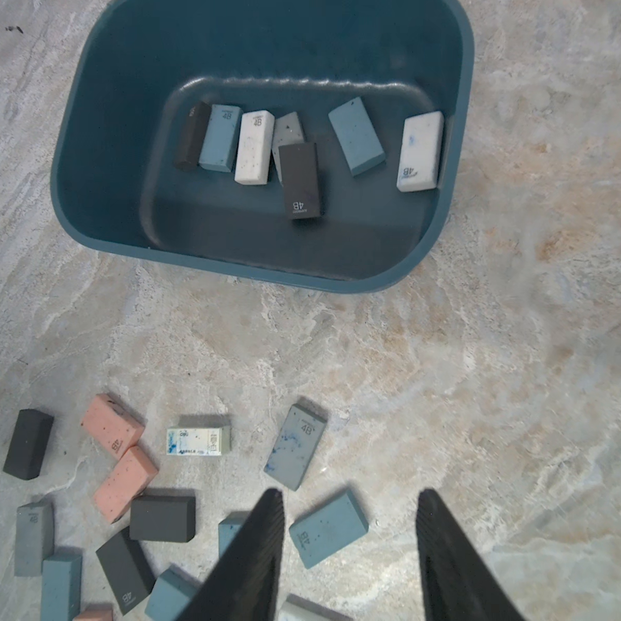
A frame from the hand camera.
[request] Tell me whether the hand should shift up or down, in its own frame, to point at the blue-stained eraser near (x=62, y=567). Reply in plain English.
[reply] It's down in the gripper's frame.
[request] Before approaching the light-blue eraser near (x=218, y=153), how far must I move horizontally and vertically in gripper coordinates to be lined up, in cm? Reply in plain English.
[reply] Move 10.1 centimetres to the left and 6.9 centimetres up.
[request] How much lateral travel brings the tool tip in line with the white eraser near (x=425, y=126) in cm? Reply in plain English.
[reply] 4.4 centimetres to the right, more or less.
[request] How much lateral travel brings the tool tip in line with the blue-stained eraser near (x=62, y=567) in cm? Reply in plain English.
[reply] 20.6 centimetres to the left, more or less.
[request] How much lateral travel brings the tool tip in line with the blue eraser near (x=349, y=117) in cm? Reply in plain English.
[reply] 0.5 centimetres to the left, more or less.
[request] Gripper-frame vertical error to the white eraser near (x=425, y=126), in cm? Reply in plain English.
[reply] For the arm to point straight at the white eraser near (x=425, y=126), its up/down shift in the gripper frame is 8.7 centimetres up.
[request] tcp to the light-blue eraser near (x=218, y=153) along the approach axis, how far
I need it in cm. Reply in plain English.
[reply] Looks like 21.4 centimetres.
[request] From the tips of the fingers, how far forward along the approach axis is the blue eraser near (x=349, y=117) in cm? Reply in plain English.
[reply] It's 20.6 centimetres.
